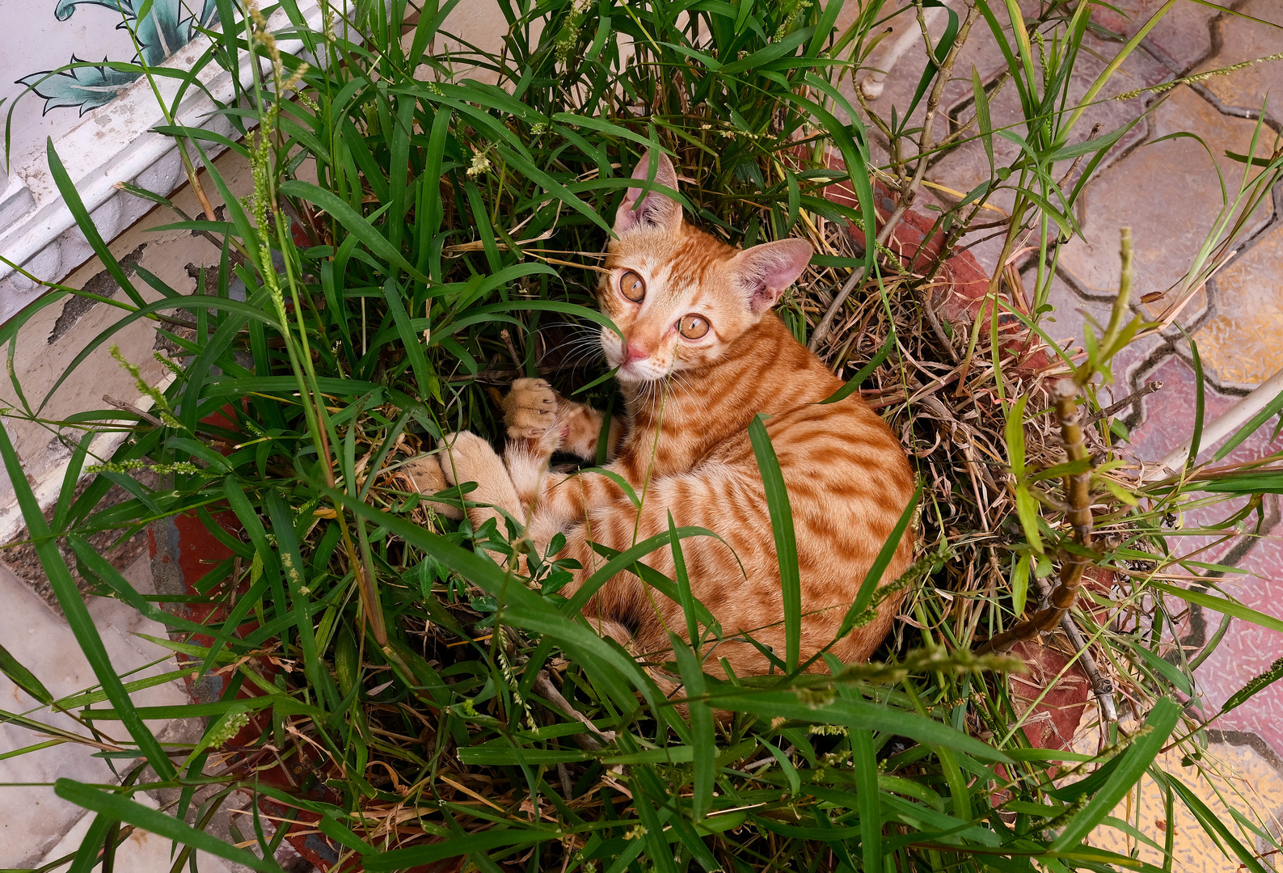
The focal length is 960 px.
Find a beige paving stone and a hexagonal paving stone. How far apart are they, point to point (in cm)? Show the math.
Beige paving stone: at (1160, 201), depth ≈ 74.6 cm
Hexagonal paving stone: at (1014, 120), depth ≈ 74.5 cm
Gap in the image plane ≈ 13.1 cm
Depth gap = 74.6 − 74.5 = 0.1 cm
Distance = √(gap in the image plane² + depth gap²) = √(13.1² + 0.1²) = 13.1 cm
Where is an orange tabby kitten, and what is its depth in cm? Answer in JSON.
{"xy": [701, 450], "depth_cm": 50.9}
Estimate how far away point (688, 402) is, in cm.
50.2
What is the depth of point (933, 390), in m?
0.50
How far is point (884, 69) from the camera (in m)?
0.75
